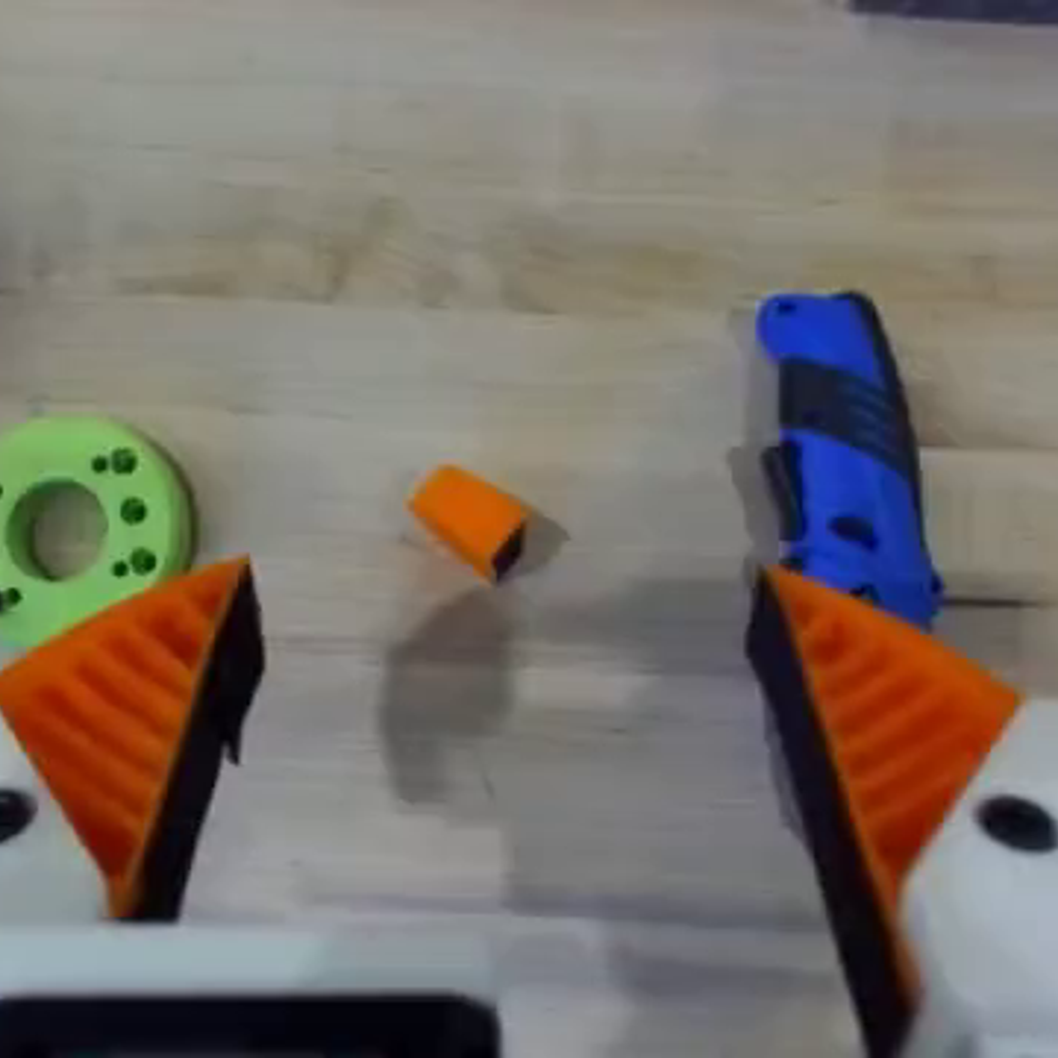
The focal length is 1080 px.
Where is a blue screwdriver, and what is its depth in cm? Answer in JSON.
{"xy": [844, 456], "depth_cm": 37.4}
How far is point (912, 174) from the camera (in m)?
0.427
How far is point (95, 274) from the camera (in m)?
0.429
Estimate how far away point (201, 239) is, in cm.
43.0
